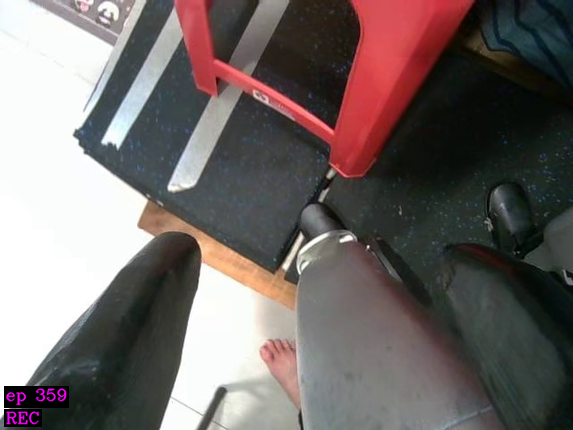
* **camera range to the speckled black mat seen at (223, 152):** 0.643 metres.
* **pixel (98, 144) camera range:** 0.670 metres.
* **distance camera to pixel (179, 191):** 0.651 metres.
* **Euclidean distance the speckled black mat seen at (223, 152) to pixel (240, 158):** 0.031 metres.
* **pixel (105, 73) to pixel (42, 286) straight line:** 0.474 metres.
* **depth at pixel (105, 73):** 0.681 metres.
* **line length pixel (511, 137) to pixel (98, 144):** 0.734 metres.
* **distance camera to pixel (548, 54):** 0.538 metres.
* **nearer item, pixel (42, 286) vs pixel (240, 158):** Pixel (240, 158).
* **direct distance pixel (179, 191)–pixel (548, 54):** 0.620 metres.
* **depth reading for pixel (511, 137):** 0.625 metres.
